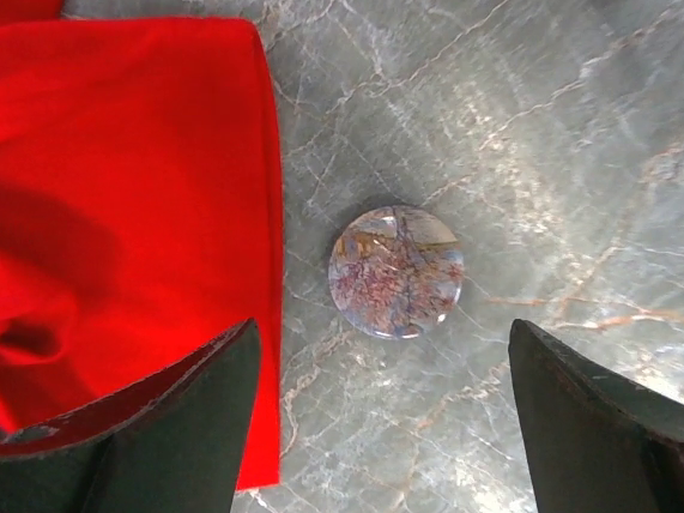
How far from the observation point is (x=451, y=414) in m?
0.185

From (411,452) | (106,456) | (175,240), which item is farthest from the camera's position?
(411,452)

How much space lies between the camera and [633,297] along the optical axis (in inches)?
6.76

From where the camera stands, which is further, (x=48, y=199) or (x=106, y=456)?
(x=48, y=199)

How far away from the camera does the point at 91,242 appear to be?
0.535 ft

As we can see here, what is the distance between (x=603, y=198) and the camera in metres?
0.163

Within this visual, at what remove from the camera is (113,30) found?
0.130m

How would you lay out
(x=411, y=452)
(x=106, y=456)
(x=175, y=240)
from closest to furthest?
(x=106, y=456) < (x=175, y=240) < (x=411, y=452)

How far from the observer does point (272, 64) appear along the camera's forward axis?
0.155 meters

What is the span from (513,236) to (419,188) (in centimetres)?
3.5

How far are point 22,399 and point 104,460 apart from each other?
0.373 ft

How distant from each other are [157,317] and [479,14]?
5.30 inches

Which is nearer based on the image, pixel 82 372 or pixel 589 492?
pixel 589 492

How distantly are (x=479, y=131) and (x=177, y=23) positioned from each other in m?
0.089

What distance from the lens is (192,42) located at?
0.134m

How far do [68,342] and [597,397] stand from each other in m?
0.139

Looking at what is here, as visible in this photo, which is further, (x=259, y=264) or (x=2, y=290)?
(x=259, y=264)

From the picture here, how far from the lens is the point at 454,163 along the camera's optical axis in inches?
6.33

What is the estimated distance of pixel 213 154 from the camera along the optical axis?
0.157 m

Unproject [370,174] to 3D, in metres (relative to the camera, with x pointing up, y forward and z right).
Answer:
(0.026, 0.162, 0.009)

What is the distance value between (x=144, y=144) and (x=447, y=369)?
122 mm

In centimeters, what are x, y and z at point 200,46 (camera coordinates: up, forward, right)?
(5.3, 13.5, -3.5)

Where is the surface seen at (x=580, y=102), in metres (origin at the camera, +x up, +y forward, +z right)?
(0.048, 0.155, 0.074)
